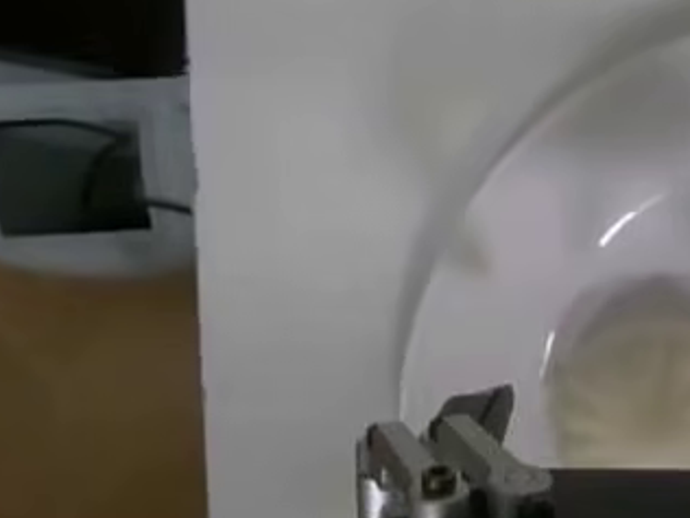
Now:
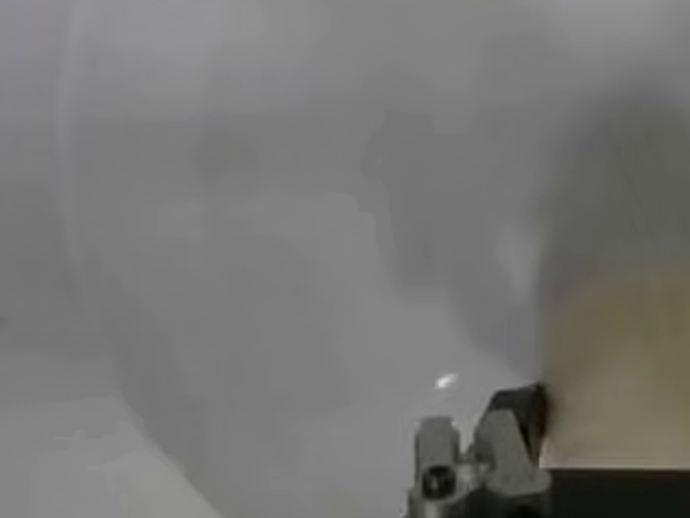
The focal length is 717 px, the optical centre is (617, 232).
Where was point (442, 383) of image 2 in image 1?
out of view
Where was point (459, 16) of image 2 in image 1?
[675, 307]
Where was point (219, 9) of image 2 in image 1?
[495, 315]
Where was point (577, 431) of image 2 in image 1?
out of view
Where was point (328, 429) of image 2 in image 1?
out of view
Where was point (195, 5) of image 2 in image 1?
[478, 313]
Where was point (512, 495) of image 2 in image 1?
on the gripper
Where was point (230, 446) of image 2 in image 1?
out of view
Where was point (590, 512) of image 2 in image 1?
on the gripper
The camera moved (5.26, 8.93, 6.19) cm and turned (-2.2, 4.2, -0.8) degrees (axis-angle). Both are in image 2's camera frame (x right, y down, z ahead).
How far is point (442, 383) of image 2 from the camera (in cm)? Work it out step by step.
Match in image 1: out of view, so can't triangulate
Depth by eye ~ 23.9 cm
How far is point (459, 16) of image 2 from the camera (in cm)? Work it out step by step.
Match in image 1: (675, 307)
Lens distortion: small
Corrected for the turn = (675, 307) rotated by (2.2, -4.2, 0.8) degrees = (621, 279)
Disparity in y = 279 - 16 = 263 px
Pixels from centre = 279 - 232 = 47 px
Depth = (focal length * move down - pixels from centre * move ahead) / disparity = (717 * 8.93 - 47 * 6.19) / 263 = (6402.81 - 290.93) / 263 = 6111.88 / 263 = 23.2 cm
